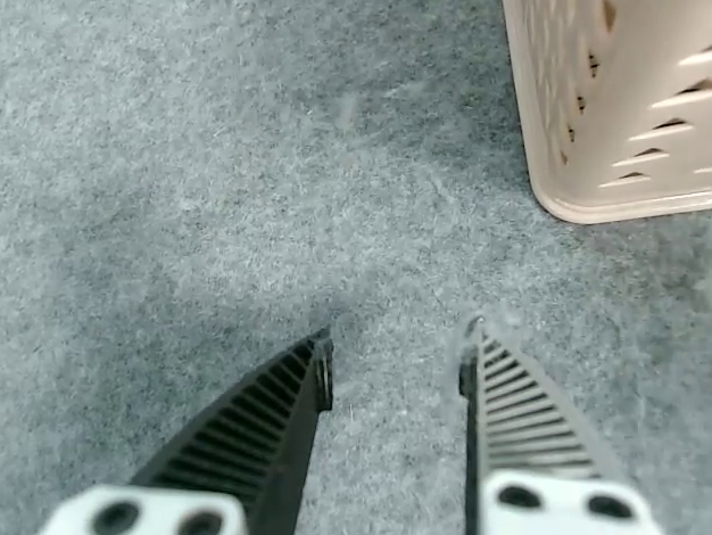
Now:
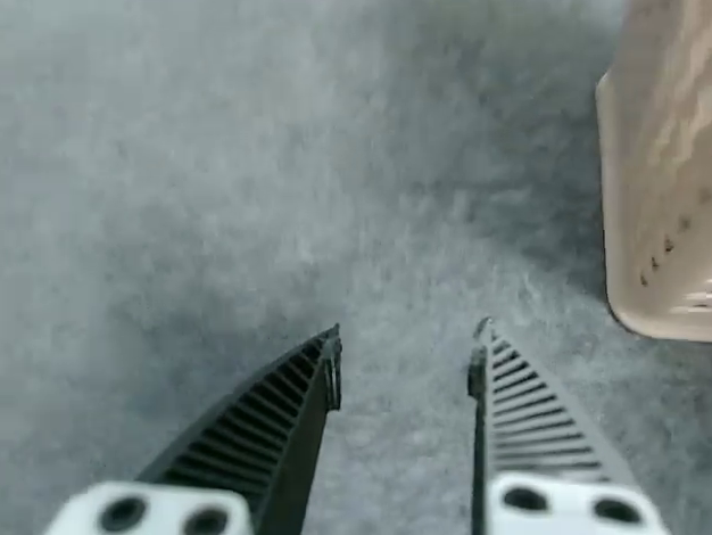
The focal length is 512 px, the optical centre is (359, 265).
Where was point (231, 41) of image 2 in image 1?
out of view
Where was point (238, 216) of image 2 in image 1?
[98, 175]
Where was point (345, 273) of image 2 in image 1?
[233, 219]
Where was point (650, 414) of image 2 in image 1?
[594, 312]
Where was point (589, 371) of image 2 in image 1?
[521, 276]
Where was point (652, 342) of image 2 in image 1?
[587, 229]
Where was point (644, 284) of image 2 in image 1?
[565, 161]
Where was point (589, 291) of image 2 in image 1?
[511, 185]
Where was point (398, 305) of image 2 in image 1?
[299, 244]
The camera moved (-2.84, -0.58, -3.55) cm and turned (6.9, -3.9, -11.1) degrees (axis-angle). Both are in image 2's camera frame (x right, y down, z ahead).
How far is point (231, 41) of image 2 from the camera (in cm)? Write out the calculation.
Match in image 1: out of view, so can't triangulate
Depth: about 33.6 cm
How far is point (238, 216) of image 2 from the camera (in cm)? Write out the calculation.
Match in image 1: (98, 175)
Lens distortion: small
Corrected for the turn = (98, 175) rotated by (-6.9, 3.9, 11.1) degrees = (160, 196)
Shift in x = 160 - 238 = -78 px
Pixels from centre = 160 - 359 = -199 px
Depth = (focal length * move right - pixels from centre * move ahead) / shift = (512 * (-2.84) - (-199) * (-3.55)) / (-78) = (-1454.08 - 706.45) / (-78) = -2160.53 / (-78) = 27.7 cm
